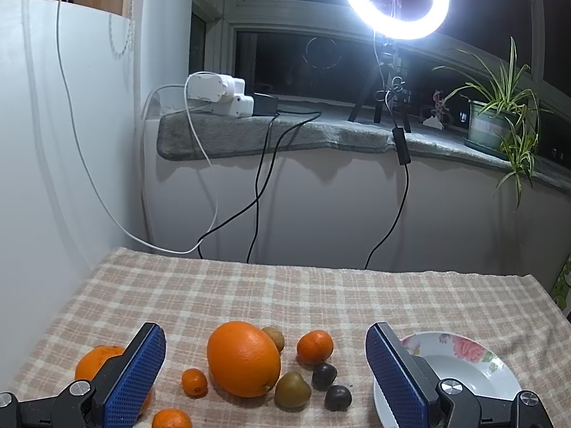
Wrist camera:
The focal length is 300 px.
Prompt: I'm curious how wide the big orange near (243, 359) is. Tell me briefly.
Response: Side to side, the width of the big orange near (243, 359) is about 6.5 centimeters.

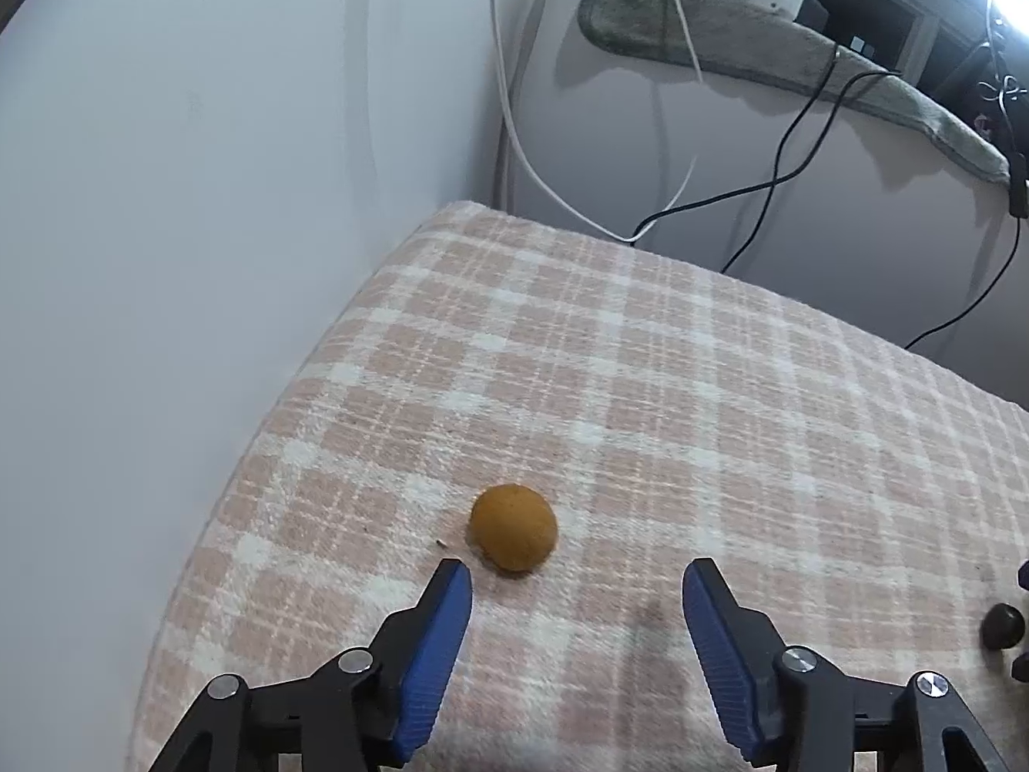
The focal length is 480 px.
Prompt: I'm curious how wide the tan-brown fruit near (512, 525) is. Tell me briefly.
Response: Side to side, the width of the tan-brown fruit near (512, 525) is about 2.7 centimeters.

